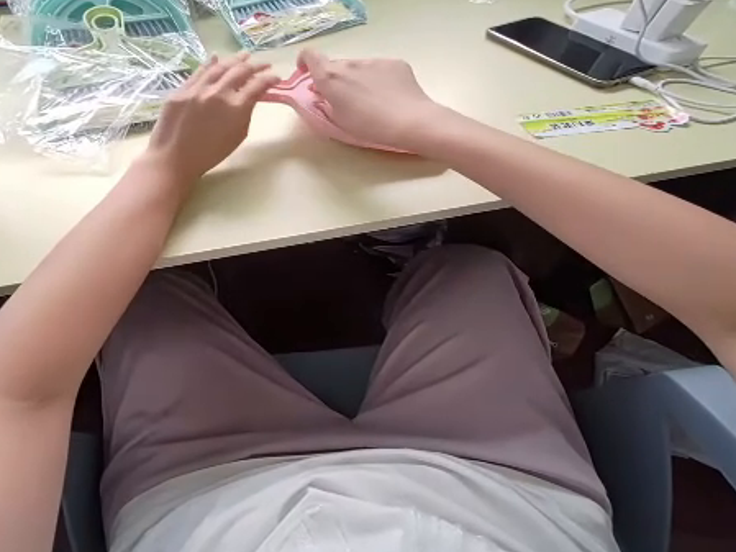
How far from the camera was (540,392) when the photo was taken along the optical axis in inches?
20.91

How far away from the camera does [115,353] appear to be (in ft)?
1.689

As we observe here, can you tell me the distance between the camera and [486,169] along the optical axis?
317 mm

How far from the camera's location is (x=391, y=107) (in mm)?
335

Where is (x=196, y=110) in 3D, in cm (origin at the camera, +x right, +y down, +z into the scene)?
(-11.6, -15.0, 32.7)

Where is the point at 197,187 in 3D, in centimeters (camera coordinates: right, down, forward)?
(-12.4, -8.5, 36.1)

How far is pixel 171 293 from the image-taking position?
1.897ft

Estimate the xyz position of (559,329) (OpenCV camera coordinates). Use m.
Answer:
(0.354, 0.125, 1.127)

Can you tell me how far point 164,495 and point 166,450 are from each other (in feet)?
0.144

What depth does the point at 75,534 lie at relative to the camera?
16.86 inches

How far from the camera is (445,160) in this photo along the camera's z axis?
322mm

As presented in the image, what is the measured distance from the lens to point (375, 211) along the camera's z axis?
41.2cm

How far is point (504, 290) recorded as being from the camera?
64.5 centimetres
